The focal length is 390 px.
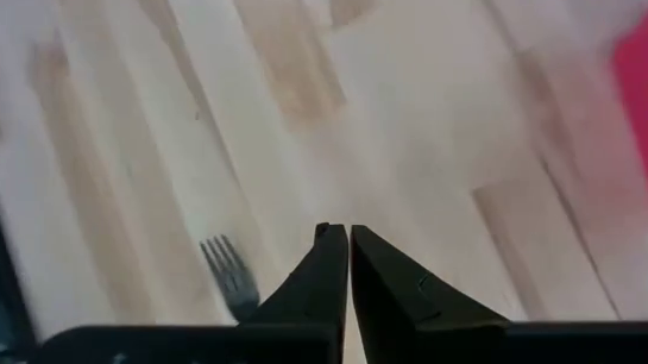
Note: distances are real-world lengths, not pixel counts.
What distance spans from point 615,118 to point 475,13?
100 millimetres

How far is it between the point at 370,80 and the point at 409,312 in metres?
0.20

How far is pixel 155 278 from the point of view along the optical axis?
26.7cm

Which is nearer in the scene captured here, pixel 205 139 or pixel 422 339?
pixel 422 339

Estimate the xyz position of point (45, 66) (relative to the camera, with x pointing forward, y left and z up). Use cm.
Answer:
(28.8, 21.2, 8.9)

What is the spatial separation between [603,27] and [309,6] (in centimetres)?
17.4

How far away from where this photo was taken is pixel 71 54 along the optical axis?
0.932 feet

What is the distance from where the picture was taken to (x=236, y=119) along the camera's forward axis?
25.9 cm

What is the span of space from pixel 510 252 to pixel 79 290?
0.967 feet

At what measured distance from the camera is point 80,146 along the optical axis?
0.28m

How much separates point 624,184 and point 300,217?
18.8 cm

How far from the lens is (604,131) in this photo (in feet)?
0.72

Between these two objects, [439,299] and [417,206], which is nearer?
[439,299]

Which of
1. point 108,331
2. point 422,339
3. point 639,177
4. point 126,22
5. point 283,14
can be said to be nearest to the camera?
point 108,331

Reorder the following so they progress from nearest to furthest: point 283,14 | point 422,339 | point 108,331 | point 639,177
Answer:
point 108,331
point 422,339
point 639,177
point 283,14

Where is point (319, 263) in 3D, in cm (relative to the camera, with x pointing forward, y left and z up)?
(8.0, 0.1, -1.7)

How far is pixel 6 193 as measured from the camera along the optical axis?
0.956 ft

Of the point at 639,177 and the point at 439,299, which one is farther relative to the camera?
the point at 639,177

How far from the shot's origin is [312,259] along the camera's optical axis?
0.08 metres

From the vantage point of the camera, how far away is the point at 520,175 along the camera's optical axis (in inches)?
8.94

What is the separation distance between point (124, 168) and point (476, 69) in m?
0.24

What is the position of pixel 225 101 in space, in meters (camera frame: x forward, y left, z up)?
(0.261, 0.067, 0.055)

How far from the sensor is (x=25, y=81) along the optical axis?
29.1cm
